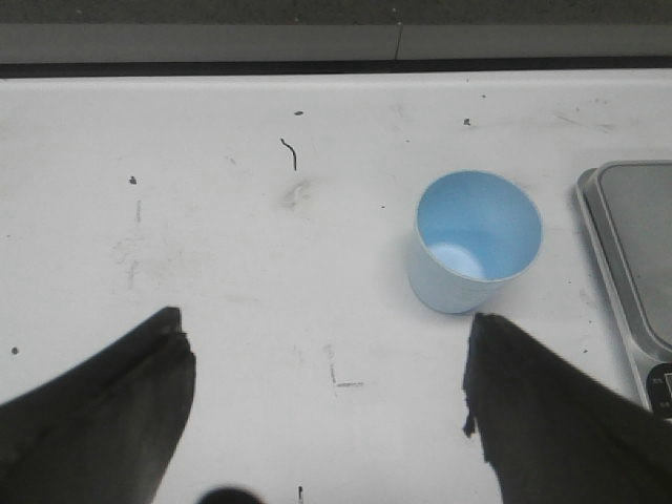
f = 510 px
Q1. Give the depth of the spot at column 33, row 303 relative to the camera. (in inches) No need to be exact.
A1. 14 in.

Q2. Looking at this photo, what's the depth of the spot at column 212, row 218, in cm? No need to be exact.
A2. 39 cm.

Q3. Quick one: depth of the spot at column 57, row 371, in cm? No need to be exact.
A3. 33 cm.

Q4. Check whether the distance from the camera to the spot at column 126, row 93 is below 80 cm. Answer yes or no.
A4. Yes.

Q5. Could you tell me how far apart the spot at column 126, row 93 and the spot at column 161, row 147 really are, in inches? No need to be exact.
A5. 3 in.

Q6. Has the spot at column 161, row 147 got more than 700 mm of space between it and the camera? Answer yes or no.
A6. No.

